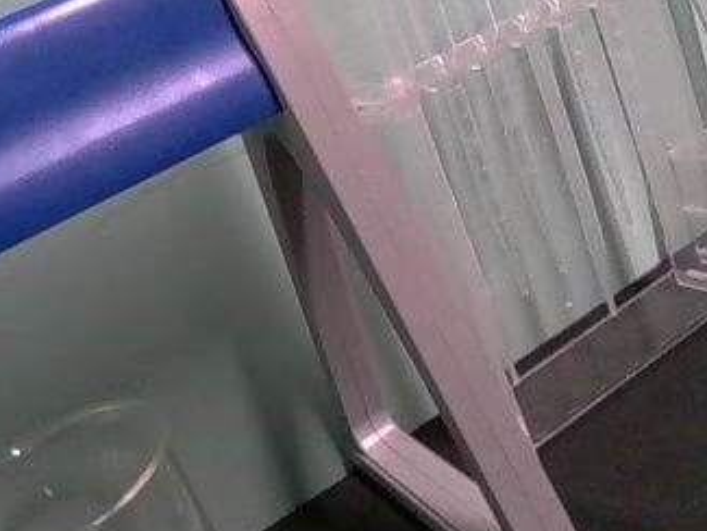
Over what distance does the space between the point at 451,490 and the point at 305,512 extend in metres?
0.10

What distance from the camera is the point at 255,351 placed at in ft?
1.67

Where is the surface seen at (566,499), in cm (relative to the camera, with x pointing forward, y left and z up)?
(44.9, -10.5, -11.4)

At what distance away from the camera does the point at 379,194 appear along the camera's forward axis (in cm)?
31.8

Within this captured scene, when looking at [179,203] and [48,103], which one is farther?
[179,203]

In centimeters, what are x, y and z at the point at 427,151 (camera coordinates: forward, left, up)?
(48.3, -4.1, 6.5)

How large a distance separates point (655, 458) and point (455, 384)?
0.537 feet

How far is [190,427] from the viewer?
1.641 feet

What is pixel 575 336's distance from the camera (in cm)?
56.0

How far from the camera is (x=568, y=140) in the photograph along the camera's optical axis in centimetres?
55.5

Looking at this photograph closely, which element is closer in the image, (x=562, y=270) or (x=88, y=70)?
(x=88, y=70)

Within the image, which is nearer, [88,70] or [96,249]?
[88,70]

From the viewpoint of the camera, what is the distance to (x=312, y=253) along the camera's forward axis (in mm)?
424

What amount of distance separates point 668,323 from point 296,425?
23.6 cm

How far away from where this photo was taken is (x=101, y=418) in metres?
0.39

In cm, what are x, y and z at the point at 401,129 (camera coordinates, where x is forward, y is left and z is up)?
(47.9, -2.7, 7.7)

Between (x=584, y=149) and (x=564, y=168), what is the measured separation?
0.02 meters

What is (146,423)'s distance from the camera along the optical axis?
1.205ft

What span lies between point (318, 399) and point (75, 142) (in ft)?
0.95

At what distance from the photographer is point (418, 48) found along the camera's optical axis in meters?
0.51

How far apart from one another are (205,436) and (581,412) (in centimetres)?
21.4

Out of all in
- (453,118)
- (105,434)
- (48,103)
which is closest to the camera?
(48,103)

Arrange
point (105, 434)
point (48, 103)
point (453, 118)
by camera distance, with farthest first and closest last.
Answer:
point (453, 118), point (105, 434), point (48, 103)
